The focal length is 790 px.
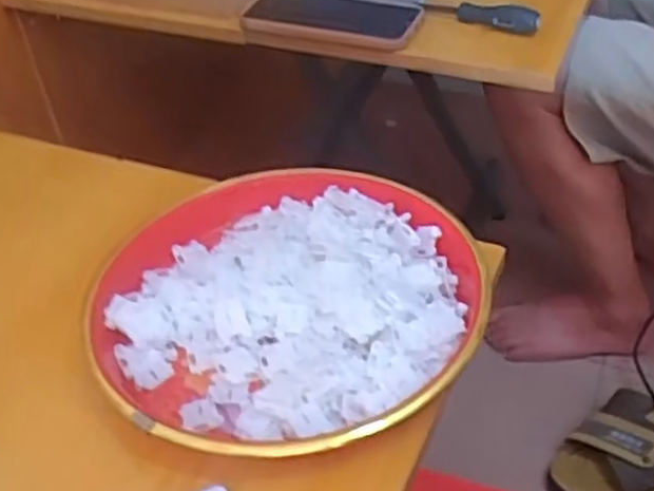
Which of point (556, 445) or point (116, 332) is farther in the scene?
point (556, 445)

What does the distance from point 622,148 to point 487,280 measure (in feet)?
1.477

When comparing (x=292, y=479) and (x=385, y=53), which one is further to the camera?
(x=385, y=53)

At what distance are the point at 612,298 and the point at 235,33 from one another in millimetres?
574

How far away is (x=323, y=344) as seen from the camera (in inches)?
16.84

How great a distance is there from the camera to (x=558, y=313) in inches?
40.97

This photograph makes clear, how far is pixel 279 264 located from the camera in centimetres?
47.1

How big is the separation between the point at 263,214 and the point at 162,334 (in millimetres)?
118

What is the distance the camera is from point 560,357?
3.405ft

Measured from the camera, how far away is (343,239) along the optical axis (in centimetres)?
47.8

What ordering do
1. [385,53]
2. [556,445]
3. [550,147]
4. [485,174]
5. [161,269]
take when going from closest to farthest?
[161,269], [385,53], [550,147], [556,445], [485,174]

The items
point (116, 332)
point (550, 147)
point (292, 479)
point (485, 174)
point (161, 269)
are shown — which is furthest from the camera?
point (485, 174)

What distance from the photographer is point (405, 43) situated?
0.687 meters

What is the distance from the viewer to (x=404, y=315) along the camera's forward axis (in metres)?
0.430

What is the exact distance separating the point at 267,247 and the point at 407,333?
0.113m

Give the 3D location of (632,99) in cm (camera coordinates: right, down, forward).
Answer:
(31.3, -14.9, 78.3)

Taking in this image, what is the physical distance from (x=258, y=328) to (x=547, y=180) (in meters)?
0.545

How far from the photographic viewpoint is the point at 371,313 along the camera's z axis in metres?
0.432

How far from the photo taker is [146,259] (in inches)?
19.47

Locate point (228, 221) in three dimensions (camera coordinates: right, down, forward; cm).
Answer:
(-6.4, -1.6, 52.4)

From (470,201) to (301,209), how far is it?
78.3 cm

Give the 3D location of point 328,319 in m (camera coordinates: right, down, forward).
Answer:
(0.001, 0.040, 0.433)

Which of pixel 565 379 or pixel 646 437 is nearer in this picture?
pixel 646 437
